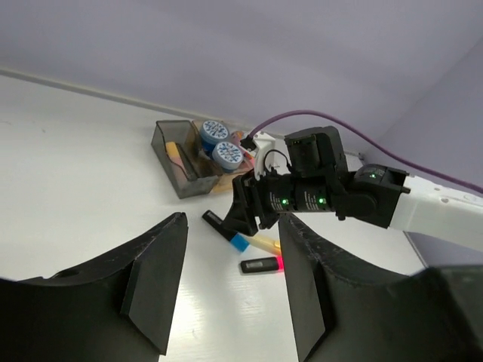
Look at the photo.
How much further along its pointing direction must the tool tip go to reach the level of the blue highlighter located at (237,240), in millimetres? A rough figure will do. Say it as you would aloud. Answer: One hundred eighty-eight millimetres.
